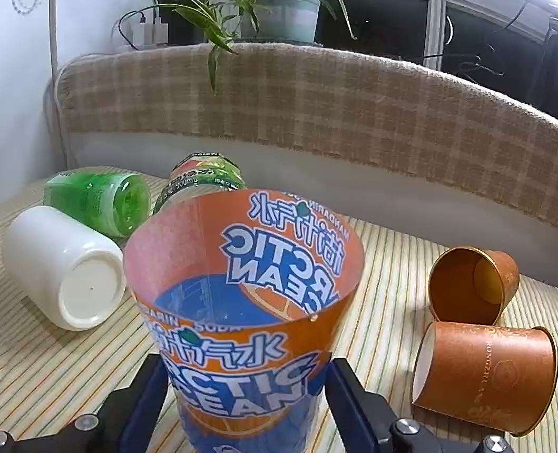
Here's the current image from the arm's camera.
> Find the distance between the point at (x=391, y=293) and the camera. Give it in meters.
0.272
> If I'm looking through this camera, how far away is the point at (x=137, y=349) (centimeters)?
18.9
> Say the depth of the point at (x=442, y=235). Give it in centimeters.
38.8
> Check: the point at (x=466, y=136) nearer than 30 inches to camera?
Yes
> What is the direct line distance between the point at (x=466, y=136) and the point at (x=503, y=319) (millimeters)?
204
